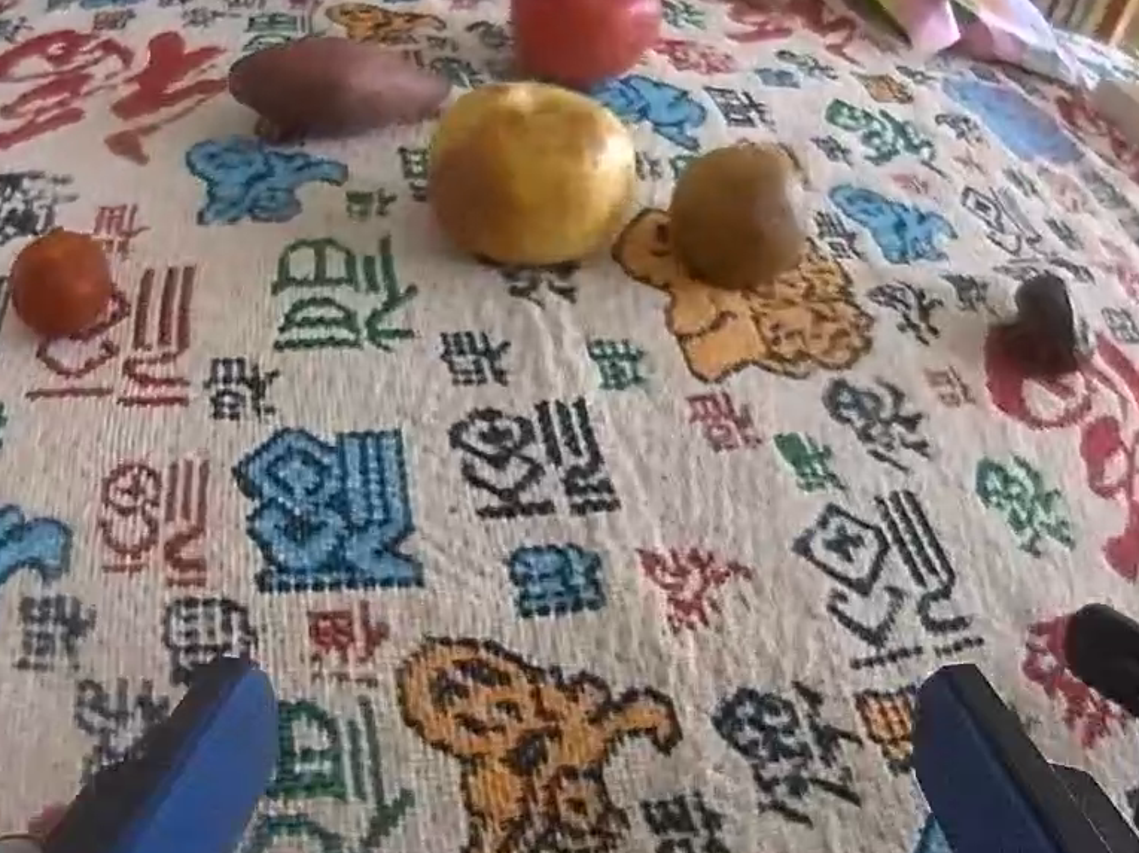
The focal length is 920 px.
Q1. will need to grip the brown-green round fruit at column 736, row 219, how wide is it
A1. 4.5 cm.

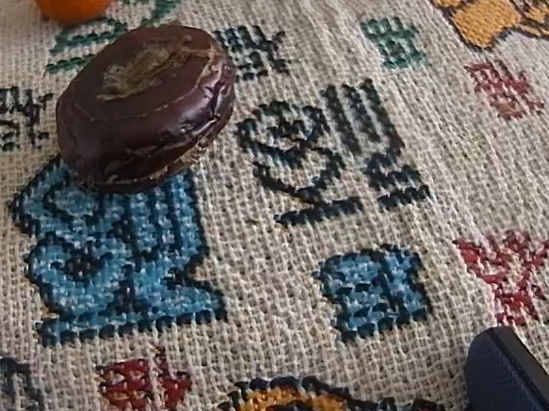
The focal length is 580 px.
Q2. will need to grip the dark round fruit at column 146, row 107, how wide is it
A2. 4.1 cm.

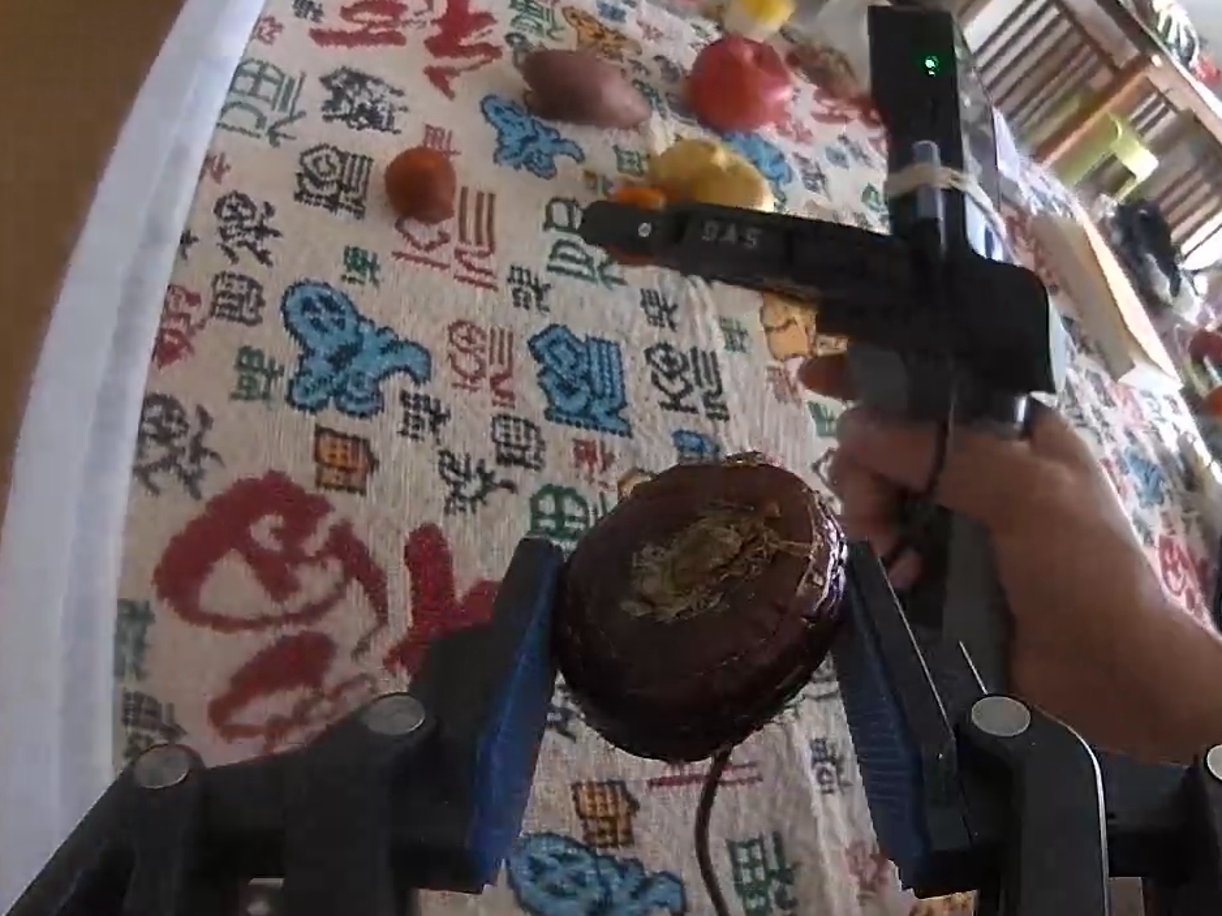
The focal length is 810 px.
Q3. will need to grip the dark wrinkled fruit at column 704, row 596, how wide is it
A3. 4.4 cm.

